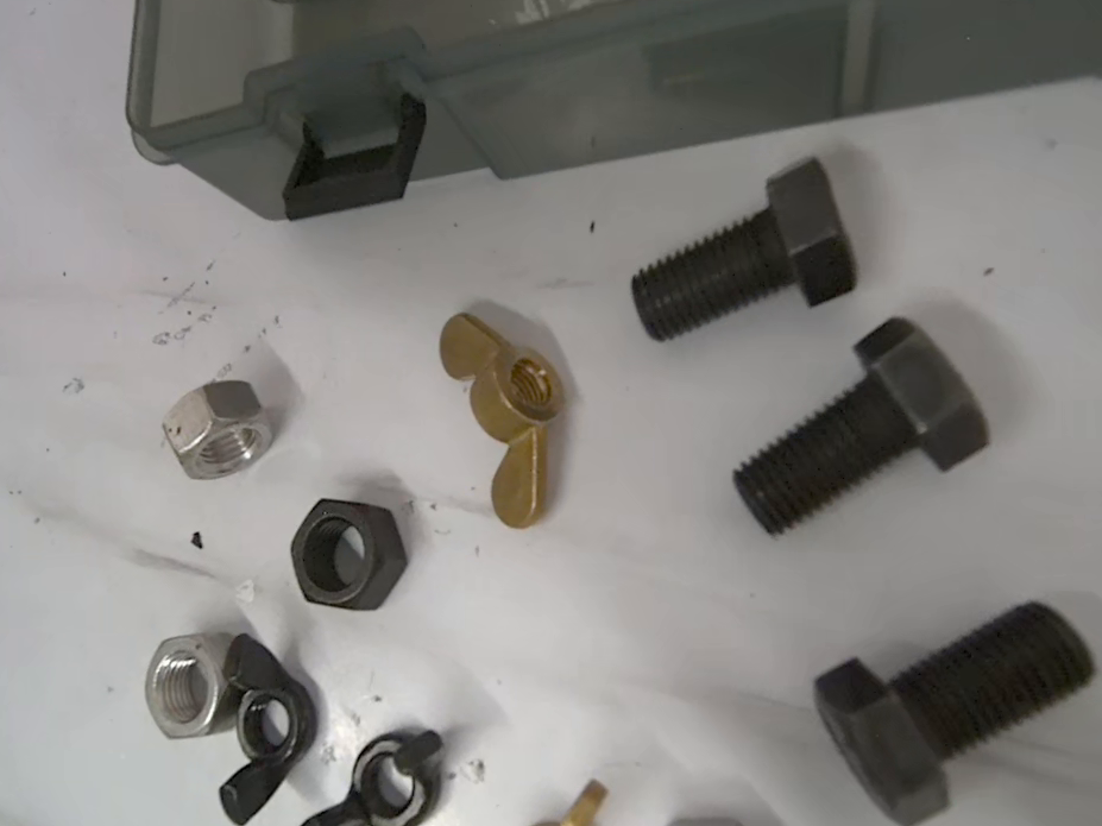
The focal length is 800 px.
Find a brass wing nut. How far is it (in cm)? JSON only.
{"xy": [503, 410], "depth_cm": 17.0}
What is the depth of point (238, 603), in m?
0.211
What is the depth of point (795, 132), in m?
0.168
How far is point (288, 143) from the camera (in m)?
0.169
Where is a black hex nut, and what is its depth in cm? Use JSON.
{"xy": [352, 555], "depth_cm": 20.0}
